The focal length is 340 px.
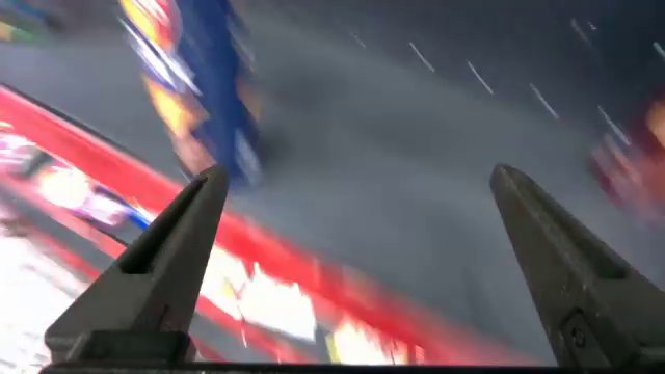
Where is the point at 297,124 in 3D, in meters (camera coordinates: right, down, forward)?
(-0.035, -0.065, 0.346)

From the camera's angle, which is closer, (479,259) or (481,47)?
(479,259)

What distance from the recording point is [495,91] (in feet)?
1.322

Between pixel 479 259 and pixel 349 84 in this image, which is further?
pixel 349 84

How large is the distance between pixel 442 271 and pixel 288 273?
0.379 ft

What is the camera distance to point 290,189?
0.962 feet

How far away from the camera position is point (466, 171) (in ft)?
1.067

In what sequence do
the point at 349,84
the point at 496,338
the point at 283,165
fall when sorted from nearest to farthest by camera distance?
1. the point at 496,338
2. the point at 283,165
3. the point at 349,84

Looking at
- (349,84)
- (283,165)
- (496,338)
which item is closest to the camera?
(496,338)

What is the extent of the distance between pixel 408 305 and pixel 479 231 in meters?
0.095

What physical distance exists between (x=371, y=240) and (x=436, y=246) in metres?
0.053

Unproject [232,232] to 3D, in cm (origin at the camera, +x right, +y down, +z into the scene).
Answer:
(-7.7, 3.4, 26.5)

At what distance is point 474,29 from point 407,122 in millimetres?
126

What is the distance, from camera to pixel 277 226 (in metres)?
0.269

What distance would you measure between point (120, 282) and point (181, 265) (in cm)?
1.5

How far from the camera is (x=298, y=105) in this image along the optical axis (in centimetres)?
36.4

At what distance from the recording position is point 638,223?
30.4cm

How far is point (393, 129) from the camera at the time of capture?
1.160 ft

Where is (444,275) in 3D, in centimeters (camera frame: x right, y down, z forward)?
(8.4, 6.6, 25.7)

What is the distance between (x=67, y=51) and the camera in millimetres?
402

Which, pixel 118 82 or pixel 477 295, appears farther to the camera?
pixel 118 82

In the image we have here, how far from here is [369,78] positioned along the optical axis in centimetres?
40.4

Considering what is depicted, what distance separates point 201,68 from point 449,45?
304 millimetres
